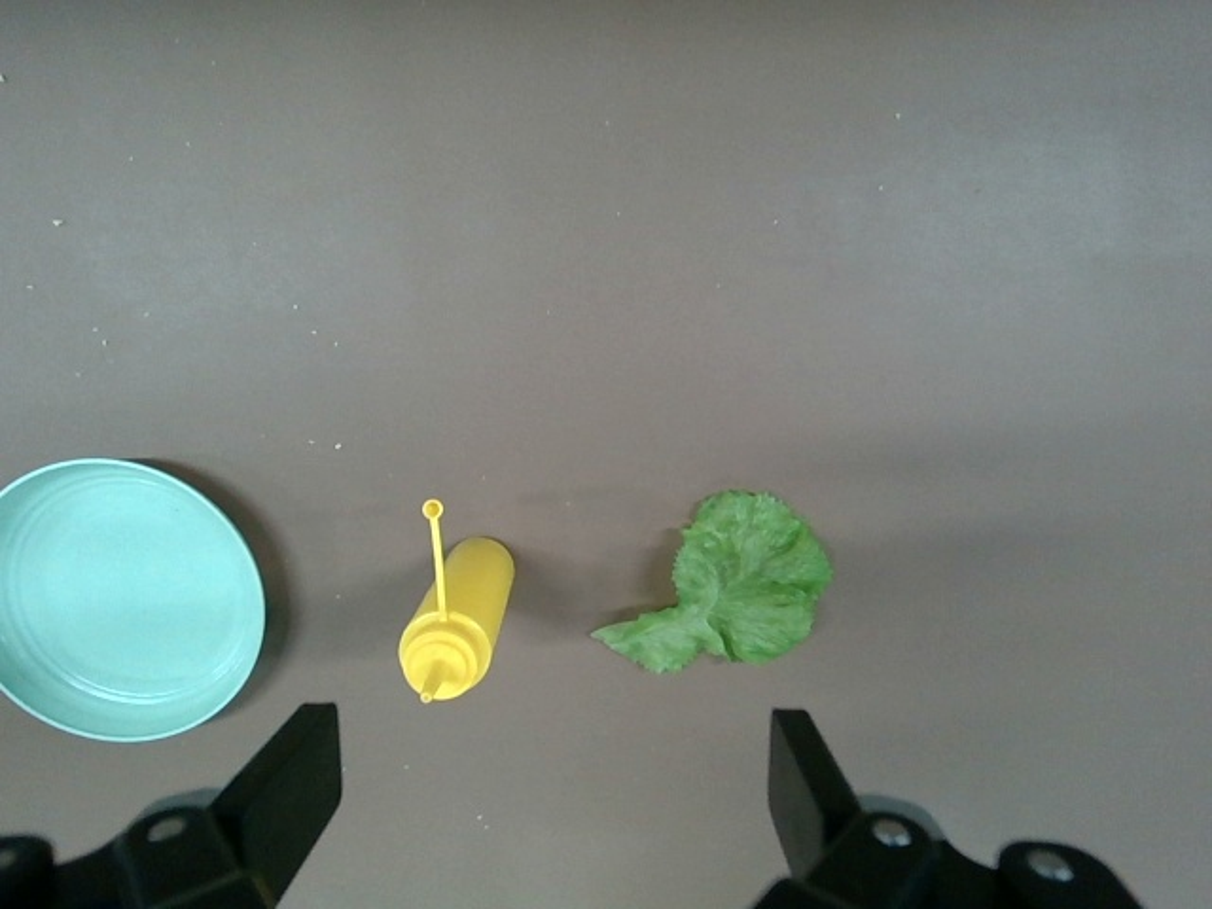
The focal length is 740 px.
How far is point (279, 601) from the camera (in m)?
0.515
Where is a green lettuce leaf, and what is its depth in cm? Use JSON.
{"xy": [750, 567], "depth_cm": 51.1}
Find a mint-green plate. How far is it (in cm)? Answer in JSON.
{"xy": [133, 601], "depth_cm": 50.6}
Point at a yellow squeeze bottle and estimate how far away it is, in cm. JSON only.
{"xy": [447, 642], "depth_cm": 36.7}
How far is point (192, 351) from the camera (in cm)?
48.4
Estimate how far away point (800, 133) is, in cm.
47.2
